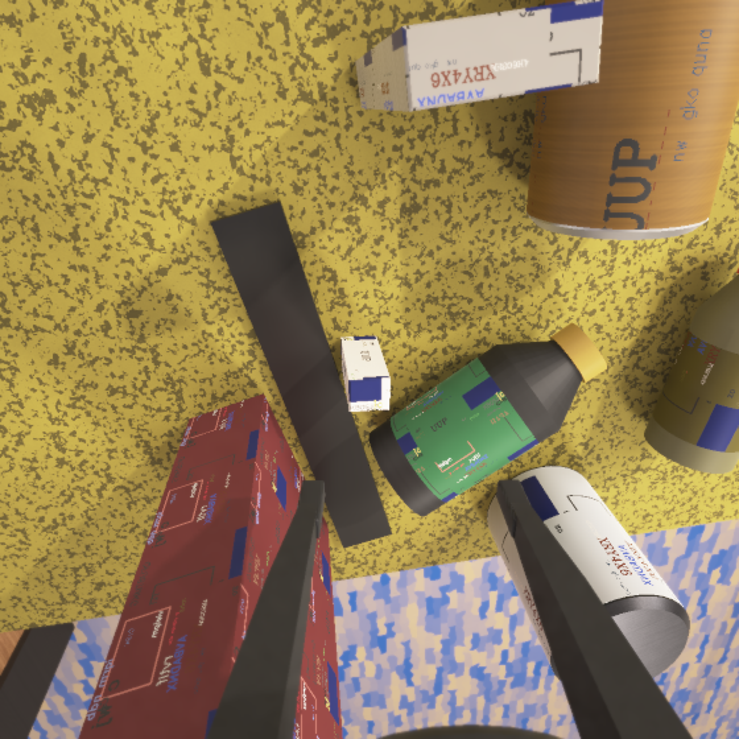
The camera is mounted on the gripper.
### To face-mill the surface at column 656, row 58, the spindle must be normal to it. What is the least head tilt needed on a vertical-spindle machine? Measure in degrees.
Roughly 23 deg.

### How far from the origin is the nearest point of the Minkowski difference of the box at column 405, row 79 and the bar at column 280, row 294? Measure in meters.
Roughly 0.055m.

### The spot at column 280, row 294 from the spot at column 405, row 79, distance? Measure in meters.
Roughly 0.148m.

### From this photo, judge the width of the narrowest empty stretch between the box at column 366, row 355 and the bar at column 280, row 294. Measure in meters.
Roughly 0.003m.

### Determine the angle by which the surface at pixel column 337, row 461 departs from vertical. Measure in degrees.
Roughly 90 deg.

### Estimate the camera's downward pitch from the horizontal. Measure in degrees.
Roughly 62 deg.

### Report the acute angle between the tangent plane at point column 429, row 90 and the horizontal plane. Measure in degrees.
Roughly 0 deg.

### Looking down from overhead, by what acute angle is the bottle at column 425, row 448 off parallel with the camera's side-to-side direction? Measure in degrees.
Roughly 37 deg.

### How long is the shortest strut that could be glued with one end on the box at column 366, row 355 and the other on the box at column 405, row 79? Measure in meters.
Roughly 0.112m.

